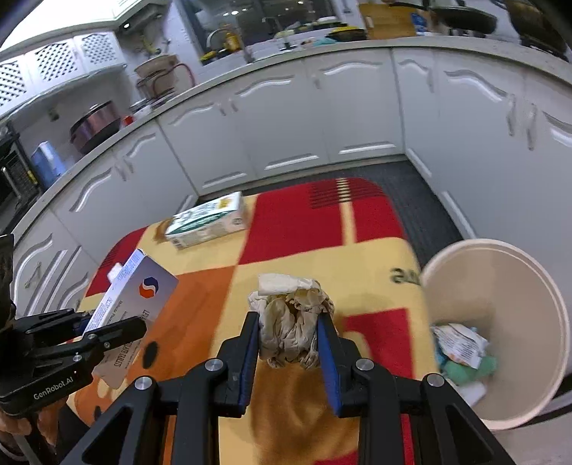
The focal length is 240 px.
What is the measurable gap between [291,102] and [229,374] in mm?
1302

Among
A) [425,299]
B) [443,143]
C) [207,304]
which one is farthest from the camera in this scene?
[443,143]

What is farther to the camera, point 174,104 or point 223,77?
point 174,104

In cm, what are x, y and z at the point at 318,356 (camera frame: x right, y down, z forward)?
(1.6, 5.9, 10.2)

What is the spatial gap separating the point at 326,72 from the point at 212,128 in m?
0.708

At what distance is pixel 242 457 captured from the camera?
0.116m

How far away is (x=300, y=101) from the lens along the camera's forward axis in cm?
112.6

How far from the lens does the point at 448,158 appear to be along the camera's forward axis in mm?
723

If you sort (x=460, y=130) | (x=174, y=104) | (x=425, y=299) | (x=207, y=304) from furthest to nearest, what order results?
(x=174, y=104) > (x=460, y=130) > (x=207, y=304) > (x=425, y=299)

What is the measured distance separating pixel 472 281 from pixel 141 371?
1.612 ft

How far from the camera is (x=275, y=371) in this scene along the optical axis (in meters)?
0.168

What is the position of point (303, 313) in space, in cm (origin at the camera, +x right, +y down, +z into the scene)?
(0.9, 3.8, 10.7)

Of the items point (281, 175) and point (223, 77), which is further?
point (281, 175)

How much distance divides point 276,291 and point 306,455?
0.128 metres

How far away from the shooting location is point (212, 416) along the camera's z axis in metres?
0.051

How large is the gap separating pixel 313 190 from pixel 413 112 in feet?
3.221

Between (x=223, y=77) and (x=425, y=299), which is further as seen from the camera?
(x=223, y=77)

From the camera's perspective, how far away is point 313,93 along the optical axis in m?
1.088

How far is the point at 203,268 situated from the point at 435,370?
279mm

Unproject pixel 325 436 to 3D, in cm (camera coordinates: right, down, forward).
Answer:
(2.9, 14.1, 11.8)

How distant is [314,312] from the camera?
0.353 ft

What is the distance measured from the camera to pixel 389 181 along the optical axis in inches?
46.24

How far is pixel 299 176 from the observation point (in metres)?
1.451
